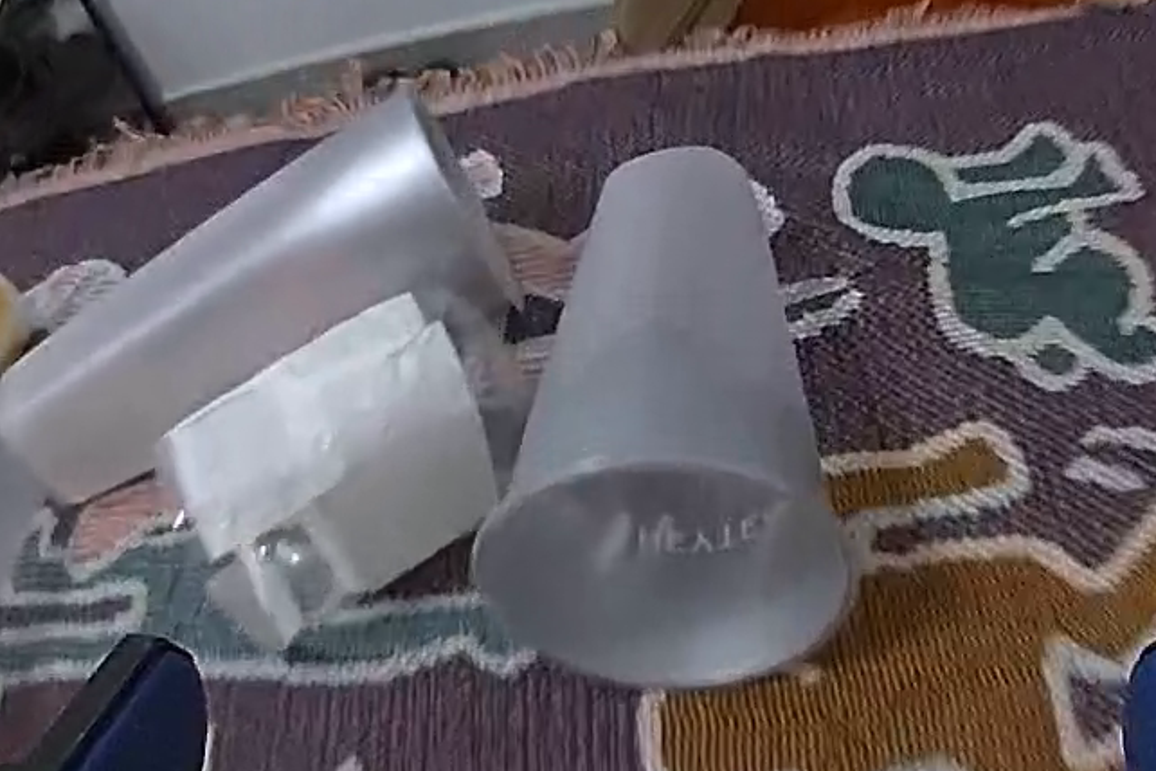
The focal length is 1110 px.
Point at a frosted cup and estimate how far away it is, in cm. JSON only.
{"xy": [620, 460], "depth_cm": 22.5}
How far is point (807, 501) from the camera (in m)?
0.23
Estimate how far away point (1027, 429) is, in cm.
30.4
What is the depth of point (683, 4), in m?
0.95
